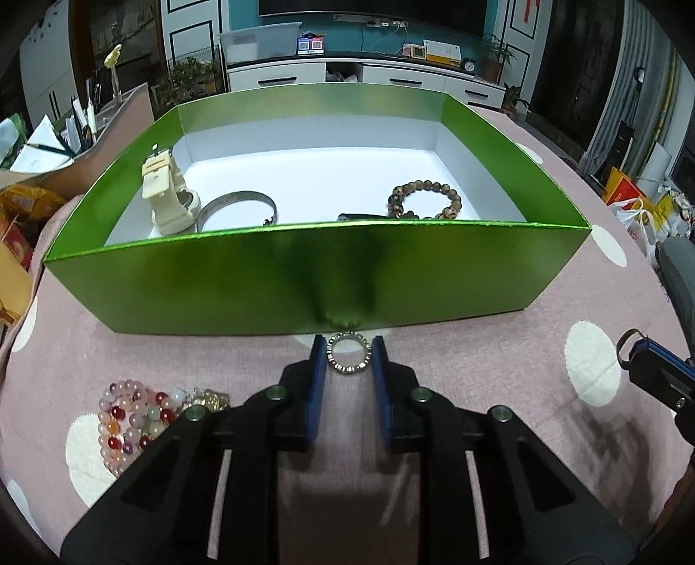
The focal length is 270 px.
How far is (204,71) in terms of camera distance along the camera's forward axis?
115.5 centimetres

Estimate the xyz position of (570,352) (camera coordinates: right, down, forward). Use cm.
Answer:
(15.0, 5.2, 12.7)

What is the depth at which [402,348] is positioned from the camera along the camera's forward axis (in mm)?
131

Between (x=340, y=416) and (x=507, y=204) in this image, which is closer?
(x=340, y=416)

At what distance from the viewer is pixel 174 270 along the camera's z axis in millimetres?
82

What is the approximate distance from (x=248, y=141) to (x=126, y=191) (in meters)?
0.14

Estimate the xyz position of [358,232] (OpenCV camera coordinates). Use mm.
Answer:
(3, -13, 79)

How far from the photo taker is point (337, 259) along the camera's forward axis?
8.8 centimetres

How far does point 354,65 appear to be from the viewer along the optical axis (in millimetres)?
1355

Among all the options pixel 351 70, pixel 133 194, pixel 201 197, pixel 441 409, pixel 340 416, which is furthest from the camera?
pixel 351 70

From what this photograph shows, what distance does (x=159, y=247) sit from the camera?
0.07 m

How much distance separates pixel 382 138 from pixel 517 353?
0.757 feet

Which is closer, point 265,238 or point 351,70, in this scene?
point 265,238

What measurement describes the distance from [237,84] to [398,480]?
1817 mm

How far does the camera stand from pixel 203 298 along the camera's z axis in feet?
0.32

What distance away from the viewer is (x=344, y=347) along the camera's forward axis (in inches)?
5.14

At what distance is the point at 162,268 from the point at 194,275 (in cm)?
1.3

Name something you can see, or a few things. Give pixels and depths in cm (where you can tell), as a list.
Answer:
- green box (303, 278): 9.4 cm
- small silver ring (348, 358)
- brown bead bracelet (426, 200)
- silver bangle (239, 208)
- cream watch (167, 196): 13.1 cm
